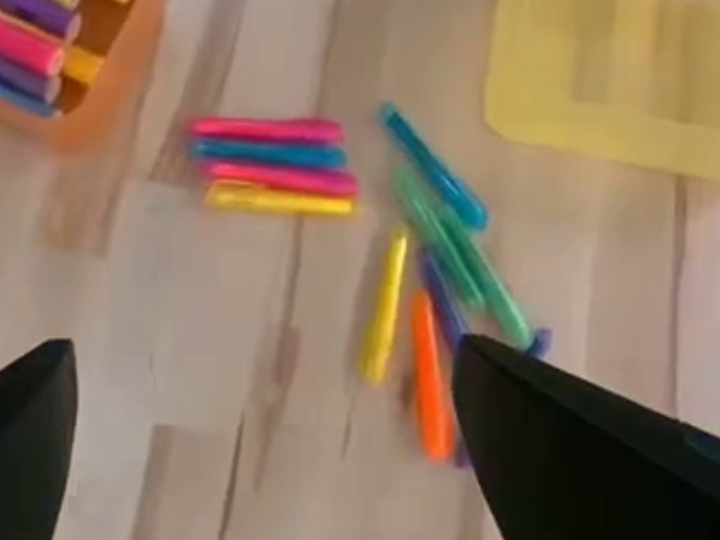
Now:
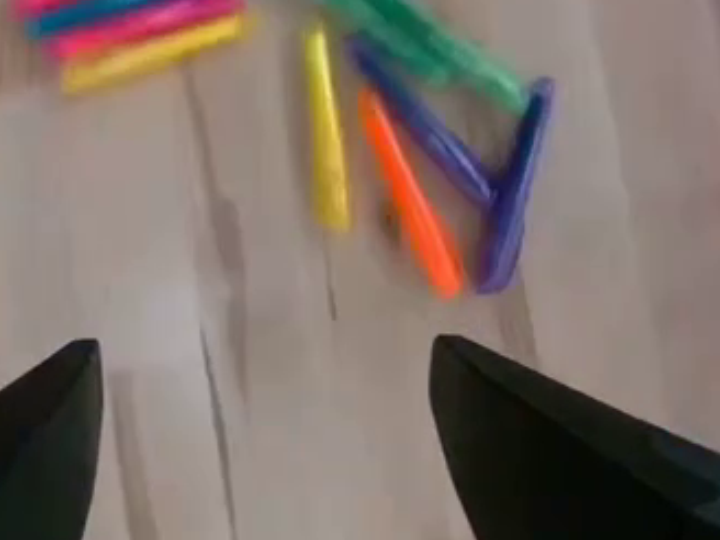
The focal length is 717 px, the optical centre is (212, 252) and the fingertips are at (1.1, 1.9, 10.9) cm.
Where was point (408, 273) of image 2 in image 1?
[410, 433]
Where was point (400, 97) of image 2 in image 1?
[446, 305]
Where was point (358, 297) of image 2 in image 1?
[369, 439]
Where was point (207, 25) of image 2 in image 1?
[327, 198]
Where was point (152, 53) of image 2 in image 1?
[279, 201]
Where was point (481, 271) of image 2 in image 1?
[463, 451]
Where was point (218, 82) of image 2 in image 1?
[319, 241]
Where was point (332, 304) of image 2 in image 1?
[347, 436]
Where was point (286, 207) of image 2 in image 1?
[338, 350]
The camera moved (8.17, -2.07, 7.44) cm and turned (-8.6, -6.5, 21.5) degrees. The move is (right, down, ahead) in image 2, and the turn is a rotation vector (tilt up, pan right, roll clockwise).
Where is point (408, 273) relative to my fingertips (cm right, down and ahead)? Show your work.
In image 1: (410, 433)
Lens distortion: small
With the camera's turn undone = (410, 433) rotated by (8.6, 6.5, -21.5) degrees = (529, 228)
Shift in x = 529 - 408 = 121 px
Pixels from centre = 529 - 212 = 317 px
Depth = (focal length · move right - pixels from centre · move ahead) / shift = (717 · 8.17 - 317 · 7.44) / 121 = (5857.89 - 2358.48) / 121 = 3499.41 / 121 = 28.9 cm
Right of the camera = (x - centre x) · depth / focal length = (408 - 212) · 28.9 / 717 = 7.9 cm
Down from the camera = (y - centre y) · depth / focal length = (273 - 252) · 28.9 / 717 = 0.8 cm
Offset = (right, down, depth) - fingertips = (7.9, 0.8, 28.9) - (1.1, 1.9, 10.9) = (6.8, -1.1, 18.0) cm
Between the fingers? no
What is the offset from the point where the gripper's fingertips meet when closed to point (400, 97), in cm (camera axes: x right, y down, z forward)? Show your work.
In image 1: (446, 305)
Lens distortion: small
With the camera's turn undone = (446, 305) rotated by (8.6, 6.5, -21.5) degrees = (524, 89)
Shift in x = 524 - 400 = 124 px
Pixels from centre = 524 - 212 = 312 px
Depth = (focal length · move right - pixels from centre · move ahead) / shift = (717 · 8.17 - 312 · 7.44) / 124 = (5857.89 - 2321.28) / 124 = 3536.61 / 124 = 28.5 cm
Right of the camera = (x - centre x) · depth / focal length = (400 - 212) · 28.5 / 717 = 7.5 cm
Down from the camera = (y - centre y) · depth / focal length = (97 - 252) · 28.5 / 717 = -6.2 cm
Offset = (right, down, depth) - fingertips = (7.5, -6.2, 28.5) - (1.1, 1.9, 10.9) = (6.4, -8.1, 17.6) cm
Between the fingers? no
